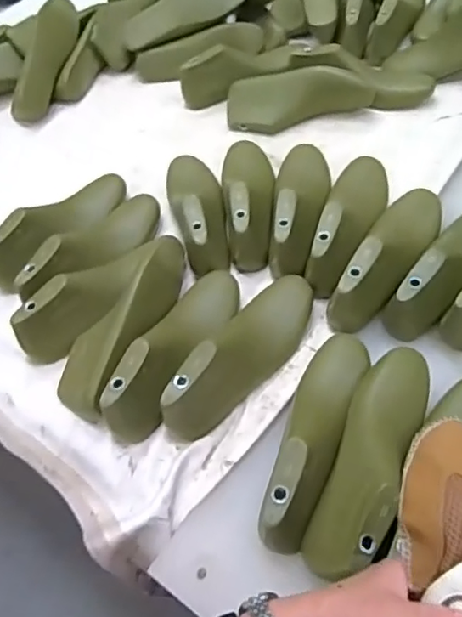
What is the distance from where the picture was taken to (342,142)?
36.66 inches

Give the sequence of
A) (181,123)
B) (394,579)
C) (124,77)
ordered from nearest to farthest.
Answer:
(394,579) < (181,123) < (124,77)

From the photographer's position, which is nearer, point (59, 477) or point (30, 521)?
point (59, 477)

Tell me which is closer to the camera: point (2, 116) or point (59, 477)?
point (59, 477)

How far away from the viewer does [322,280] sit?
0.730m

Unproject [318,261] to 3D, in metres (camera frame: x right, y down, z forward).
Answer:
(0.114, -0.062, 0.733)

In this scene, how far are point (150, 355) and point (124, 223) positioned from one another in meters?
0.275

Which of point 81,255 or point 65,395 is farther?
point 81,255

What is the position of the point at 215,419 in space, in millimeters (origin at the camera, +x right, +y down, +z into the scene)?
(-18, 130, 659)

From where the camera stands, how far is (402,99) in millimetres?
933

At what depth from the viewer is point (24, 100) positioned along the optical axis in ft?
3.569

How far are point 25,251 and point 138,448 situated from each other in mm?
353

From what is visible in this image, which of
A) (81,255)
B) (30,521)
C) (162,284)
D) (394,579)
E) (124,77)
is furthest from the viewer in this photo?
(30,521)

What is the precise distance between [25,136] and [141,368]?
0.667 meters

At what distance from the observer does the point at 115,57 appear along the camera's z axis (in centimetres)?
114.8

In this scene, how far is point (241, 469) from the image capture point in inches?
24.53

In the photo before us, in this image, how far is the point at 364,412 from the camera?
1.908 ft

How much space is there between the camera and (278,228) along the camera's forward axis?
72.3 cm

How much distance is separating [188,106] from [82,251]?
41.0 centimetres

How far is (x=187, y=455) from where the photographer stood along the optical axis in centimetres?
63.8

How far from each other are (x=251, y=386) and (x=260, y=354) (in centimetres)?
4.2

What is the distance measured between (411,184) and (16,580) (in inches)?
51.69

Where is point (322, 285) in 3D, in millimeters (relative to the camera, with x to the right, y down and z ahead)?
(120, -31, 731)
